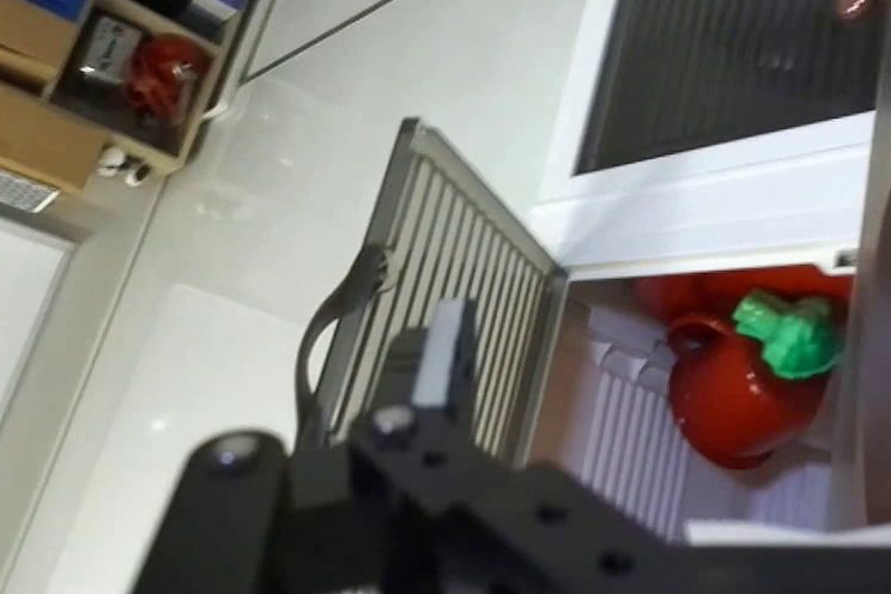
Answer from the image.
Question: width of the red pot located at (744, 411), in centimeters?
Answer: 9.1 cm

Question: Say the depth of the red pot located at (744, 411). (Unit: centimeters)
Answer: 58.0 cm

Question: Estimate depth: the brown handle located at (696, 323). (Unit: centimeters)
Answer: 59.1 cm

